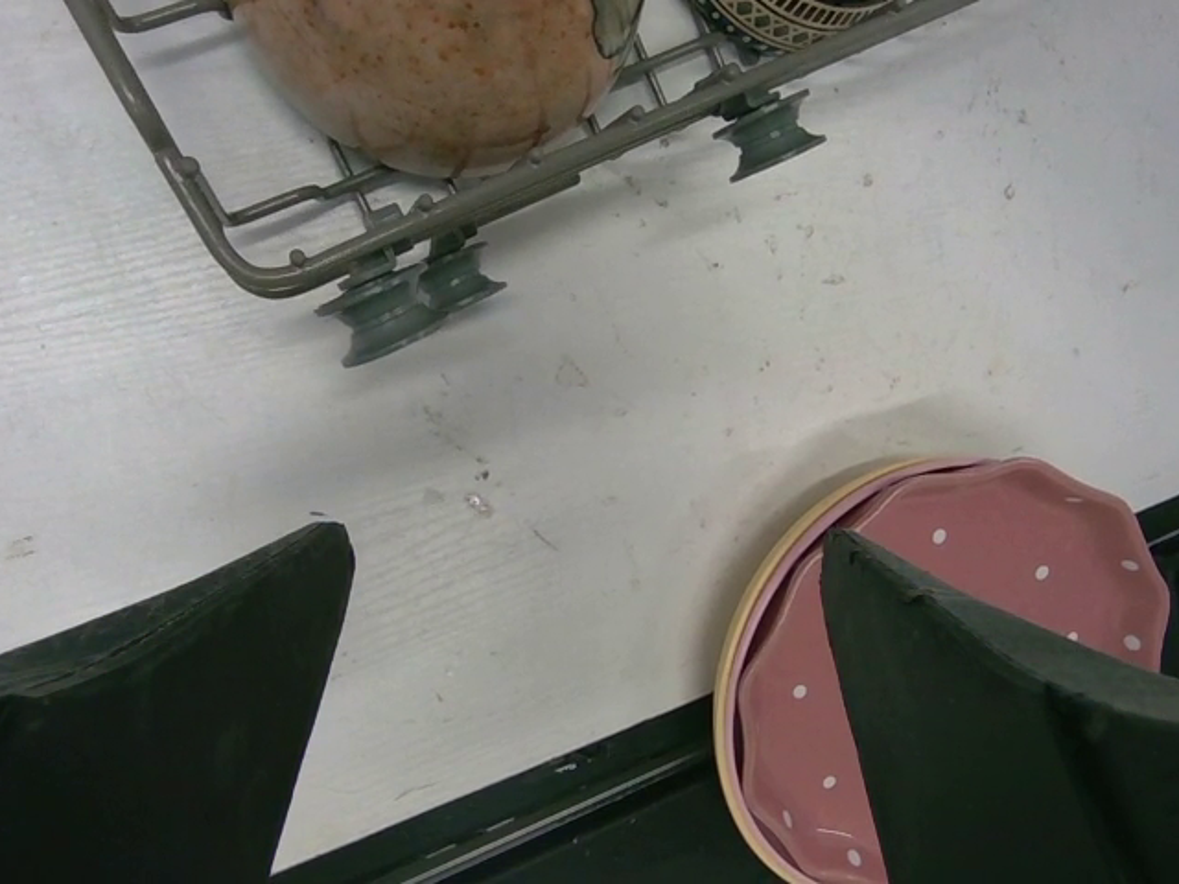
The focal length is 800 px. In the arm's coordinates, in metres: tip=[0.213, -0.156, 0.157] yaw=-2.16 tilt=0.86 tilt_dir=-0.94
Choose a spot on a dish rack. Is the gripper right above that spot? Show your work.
Dish rack: pixel (395, 302)
Spot straight below the gripper: (449, 462)
Error right in the picture ≈ -0.026 m
Error up in the picture ≈ 0.049 m
Picture right, in the arm's axes = (cos(yaw), sin(yaw)) = (cos(-2.16), sin(-2.16)) = (-0.556, -0.831)
Picture up, in the arm's axes = (-sin(yaw), cos(yaw)) = (0.831, -0.556)
Move = error right · picture right + error up · picture up = -0.026 · (-0.556, -0.831) + 0.049 · (0.831, -0.556) = (0.055, -0.006) m
Goal = tip + move = (0.213, -0.156) + (0.055, -0.006) = (0.268, -0.162) m
Length of the move = √(0.055² + (-0.006)²) = 0.055 m
Lined up (within 0.02 m)? 0.055 ≥ 0.02, so no
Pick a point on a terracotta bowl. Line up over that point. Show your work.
Terracotta bowl: pixel (444, 83)
Spot straight below the gripper: (449, 462)
Error right in the picture ≈ -0.011 m
Error up in the picture ≈ 0.110 m
Picture right, in the arm's axes = (cos(yaw), sin(yaw)) = (cos(-2.16), sin(-2.16)) = (-0.556, -0.831)
Picture up, in the arm's axes = (-sin(yaw), cos(yaw)) = (0.831, -0.556)
Move = error right · picture right + error up · picture up = -0.011 · (-0.556, -0.831) + 0.110 · (0.831, -0.556) = (0.098, -0.052) m
Goal = tip + move = (0.213, -0.156) + (0.098, -0.052) = (0.311, -0.208) m
Length of the move = √(0.098² + (-0.052)²) = 0.111 m
Lined up before moving (within 0.02 m)? 0.111 ≥ 0.02, so no
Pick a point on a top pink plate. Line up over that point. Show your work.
Top pink plate: pixel (1008, 529)
Spot straight below the gripper: (449, 462)
Error right in the picture ≈ 0.219 m
Error up in the picture ≈ -0.031 m
Picture right, in the arm's axes = (cos(yaw), sin(yaw)) = (cos(-2.16), sin(-2.16)) = (-0.556, -0.831)
Picture up, in the arm's axes = (-sin(yaw), cos(yaw)) = (0.831, -0.556)
Move = error right · picture right + error up · picture up = 0.219 · (-0.556, -0.831) + (-0.031) · (0.831, -0.556) = (-0.148, -0.165) m
Goal = tip + move = (0.213, -0.156) + (-0.148, -0.165) = (0.065, -0.321) m
Length of the move = √((-0.148)² + (-0.165)²) = 0.222 m
Lined up before moving (within 0.02 m)? 0.222 ≥ 0.02, so no
